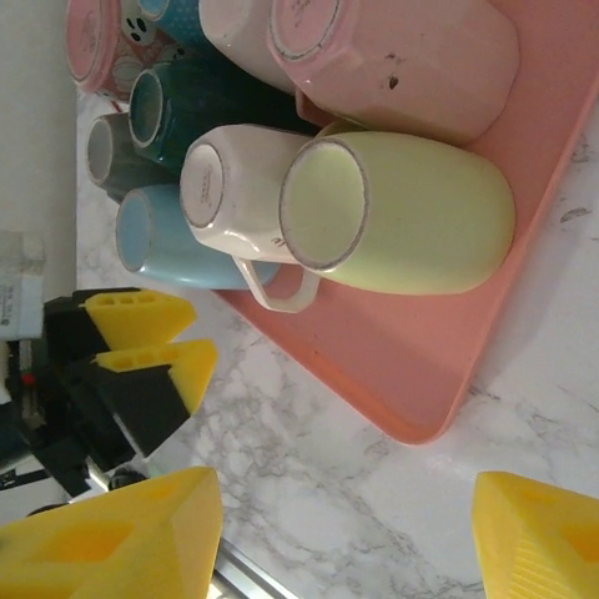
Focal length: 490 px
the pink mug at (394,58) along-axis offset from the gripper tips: 15.9 cm.
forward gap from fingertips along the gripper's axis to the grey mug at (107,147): 31.0 cm.
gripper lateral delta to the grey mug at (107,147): Left by 18.1 cm.
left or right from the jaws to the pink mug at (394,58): Right.
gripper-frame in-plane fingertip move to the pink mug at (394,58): Right by 1.9 cm; up by 8.0 cm.
